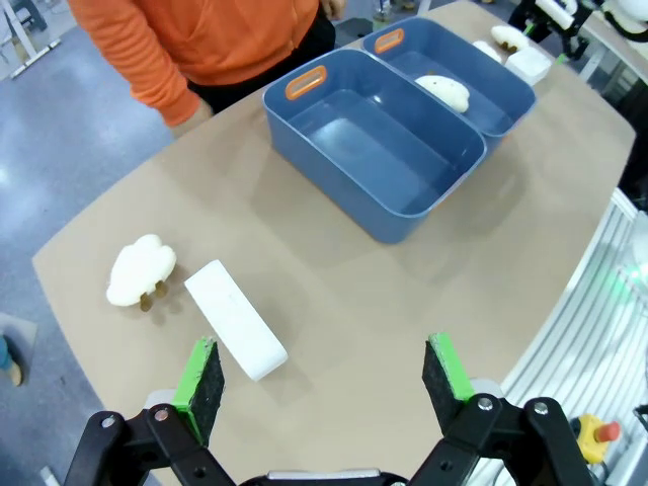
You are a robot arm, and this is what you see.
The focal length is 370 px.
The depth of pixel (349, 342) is 43.9 centimetres.
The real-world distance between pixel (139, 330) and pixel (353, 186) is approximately 32.7 centimetres.
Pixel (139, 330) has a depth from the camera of 42.5 centimetres.
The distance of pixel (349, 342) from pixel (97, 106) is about 203.2 centimetres.
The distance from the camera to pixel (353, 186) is 43.3 centimetres.
